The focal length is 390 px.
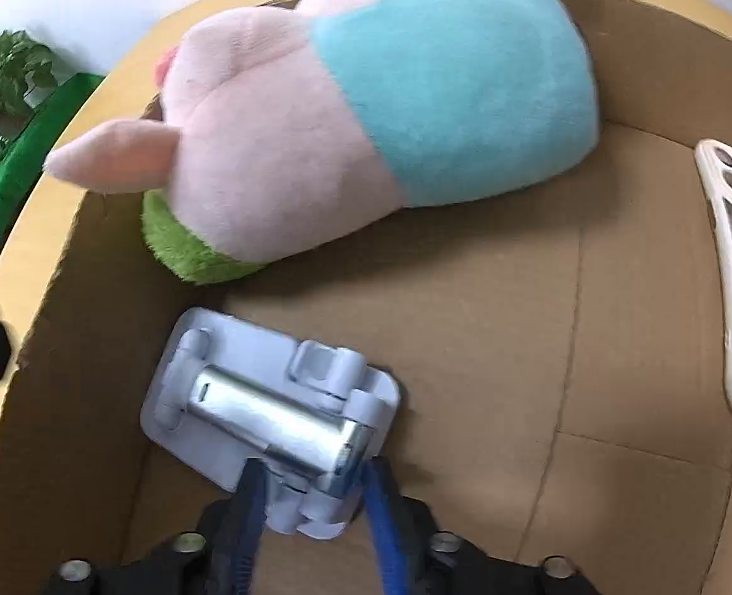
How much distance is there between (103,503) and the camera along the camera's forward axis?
125 mm

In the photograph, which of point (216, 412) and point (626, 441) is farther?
point (216, 412)

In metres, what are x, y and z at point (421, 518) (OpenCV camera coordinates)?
(0.014, 0.048, 0.076)

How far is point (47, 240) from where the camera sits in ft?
0.87

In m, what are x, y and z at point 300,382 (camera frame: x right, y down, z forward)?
(-0.020, 0.026, 0.116)

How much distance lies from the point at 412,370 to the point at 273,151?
3.05 inches

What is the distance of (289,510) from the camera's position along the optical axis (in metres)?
0.10

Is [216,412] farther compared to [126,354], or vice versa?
[126,354]

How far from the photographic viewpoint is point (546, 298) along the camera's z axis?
0.391 feet

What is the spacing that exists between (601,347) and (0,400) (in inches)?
15.26

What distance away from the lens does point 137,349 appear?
14.5 cm

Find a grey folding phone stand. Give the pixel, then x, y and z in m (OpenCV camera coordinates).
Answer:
(269, 409), at (-0.029, 0.034, 0.112)

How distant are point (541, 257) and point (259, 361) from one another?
104mm

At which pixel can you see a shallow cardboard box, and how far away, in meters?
[628,371], 0.102 meters

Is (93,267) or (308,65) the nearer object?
(308,65)

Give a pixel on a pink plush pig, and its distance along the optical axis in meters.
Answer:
(344, 118), 0.096 meters

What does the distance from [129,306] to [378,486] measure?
12.3 cm

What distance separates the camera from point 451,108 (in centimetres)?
9.2

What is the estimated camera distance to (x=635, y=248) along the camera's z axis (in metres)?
0.12

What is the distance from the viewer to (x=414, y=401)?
116mm
